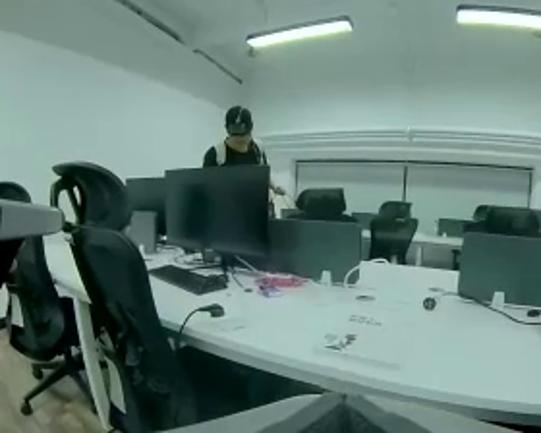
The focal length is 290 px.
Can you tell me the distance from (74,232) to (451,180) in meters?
4.062

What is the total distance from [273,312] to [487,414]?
0.613 metres

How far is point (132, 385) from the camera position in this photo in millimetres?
730

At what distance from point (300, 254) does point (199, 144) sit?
11.006ft

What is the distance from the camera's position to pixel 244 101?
4.784m

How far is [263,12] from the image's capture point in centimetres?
331.2

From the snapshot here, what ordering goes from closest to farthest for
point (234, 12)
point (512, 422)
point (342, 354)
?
point (512, 422)
point (342, 354)
point (234, 12)

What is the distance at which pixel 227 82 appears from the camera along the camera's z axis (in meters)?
4.572

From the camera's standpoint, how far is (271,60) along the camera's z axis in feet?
14.511

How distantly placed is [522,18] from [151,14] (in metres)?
3.972

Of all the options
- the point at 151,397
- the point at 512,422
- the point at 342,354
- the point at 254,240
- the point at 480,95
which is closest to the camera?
the point at 512,422

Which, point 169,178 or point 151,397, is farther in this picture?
point 169,178

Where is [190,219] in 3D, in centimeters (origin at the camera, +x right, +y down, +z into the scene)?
(-36.7, 1.0, 137.5)

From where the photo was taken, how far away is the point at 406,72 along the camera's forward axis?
3.337 metres

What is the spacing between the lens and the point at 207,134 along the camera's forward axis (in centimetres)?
426.5

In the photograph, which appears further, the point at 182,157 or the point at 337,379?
the point at 182,157

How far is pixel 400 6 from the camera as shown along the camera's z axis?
2737 mm

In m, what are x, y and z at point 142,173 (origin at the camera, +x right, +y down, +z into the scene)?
(-1.473, -0.504, 3.398)

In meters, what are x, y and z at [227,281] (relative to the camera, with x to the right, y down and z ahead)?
(-0.178, 0.254, 1.174)

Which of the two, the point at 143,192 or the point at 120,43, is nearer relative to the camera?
the point at 143,192

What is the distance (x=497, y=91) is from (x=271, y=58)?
10.635 ft

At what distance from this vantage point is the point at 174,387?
0.677m

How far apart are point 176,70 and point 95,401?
3784 millimetres
